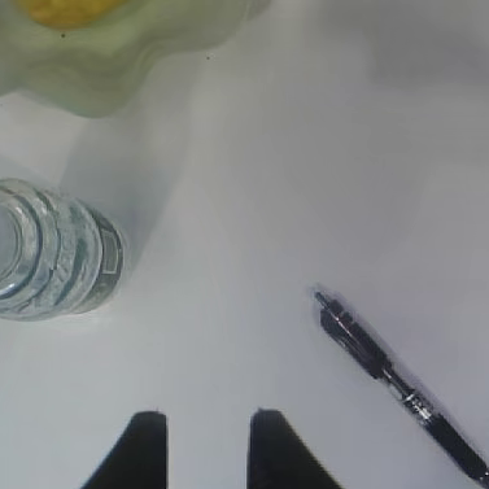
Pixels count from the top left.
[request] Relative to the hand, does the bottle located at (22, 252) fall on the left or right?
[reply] left
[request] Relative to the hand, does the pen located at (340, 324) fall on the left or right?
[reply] right
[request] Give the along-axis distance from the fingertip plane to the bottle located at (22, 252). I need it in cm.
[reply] 10.7 cm
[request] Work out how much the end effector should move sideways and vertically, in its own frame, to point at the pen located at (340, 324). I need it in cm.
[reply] right: 7.7 cm; down: 7.3 cm
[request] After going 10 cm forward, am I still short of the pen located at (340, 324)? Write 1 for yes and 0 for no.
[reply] 1
